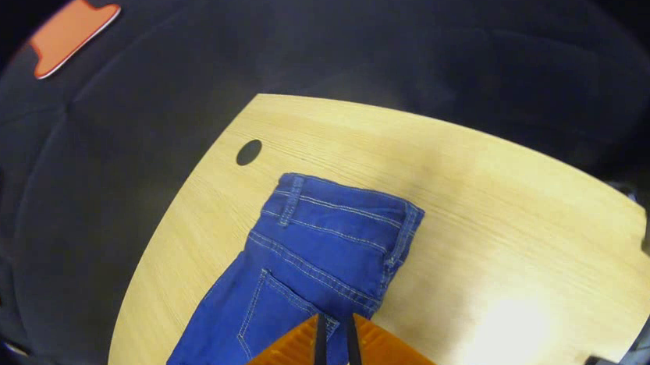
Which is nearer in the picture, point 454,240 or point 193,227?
point 454,240

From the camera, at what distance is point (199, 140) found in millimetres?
450

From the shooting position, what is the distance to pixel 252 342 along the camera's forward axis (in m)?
0.19

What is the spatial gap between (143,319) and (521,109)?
2.947 ft

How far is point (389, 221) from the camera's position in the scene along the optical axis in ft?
0.70

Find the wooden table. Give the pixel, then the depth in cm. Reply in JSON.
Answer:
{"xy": [513, 239], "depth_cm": 16.4}

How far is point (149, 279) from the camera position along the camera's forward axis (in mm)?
367

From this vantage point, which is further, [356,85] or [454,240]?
[356,85]

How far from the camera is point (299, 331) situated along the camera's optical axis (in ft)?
0.35

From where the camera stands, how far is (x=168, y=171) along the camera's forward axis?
41.9cm

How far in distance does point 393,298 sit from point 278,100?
43.3cm

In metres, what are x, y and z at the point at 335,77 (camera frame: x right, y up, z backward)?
(0.022, 0.268, -0.512)

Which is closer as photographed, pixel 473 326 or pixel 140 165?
pixel 473 326

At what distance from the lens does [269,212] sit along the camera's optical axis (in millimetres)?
277

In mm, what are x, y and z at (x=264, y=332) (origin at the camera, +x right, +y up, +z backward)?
(-59, -161, -193)

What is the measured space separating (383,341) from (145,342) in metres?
0.50

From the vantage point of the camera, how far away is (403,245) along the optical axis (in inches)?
7.96

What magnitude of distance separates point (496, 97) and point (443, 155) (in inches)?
12.06
